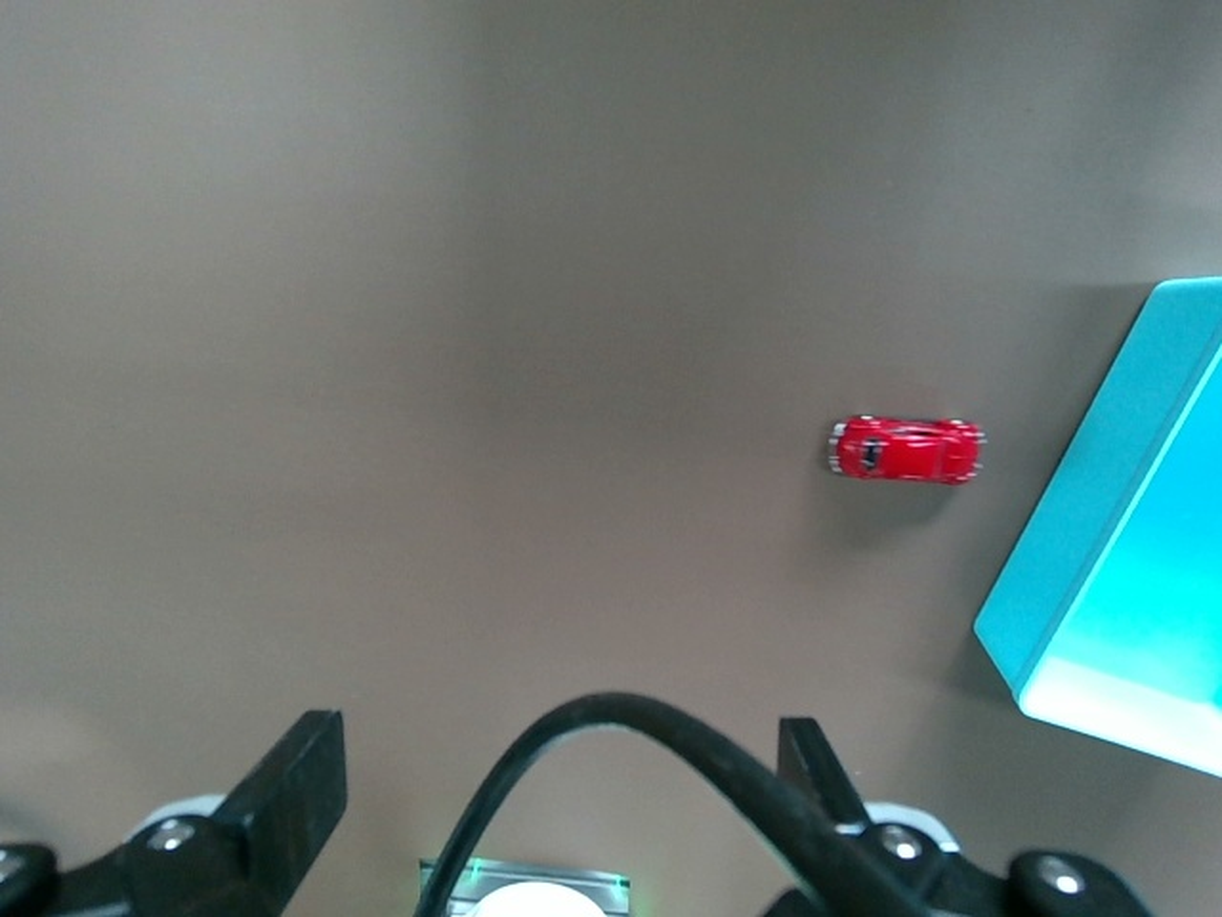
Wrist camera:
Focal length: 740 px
Judging by the image, which way, down or up, should the red beetle toy go to reach the bright turquoise rectangular box near (1100, 616)?
=> down
Is the red beetle toy less than 3cm wide from edge to edge?
=> no
Toward the red beetle toy: must the bright turquoise rectangular box near (1100, 616) shift left or right in the frame?
=> left
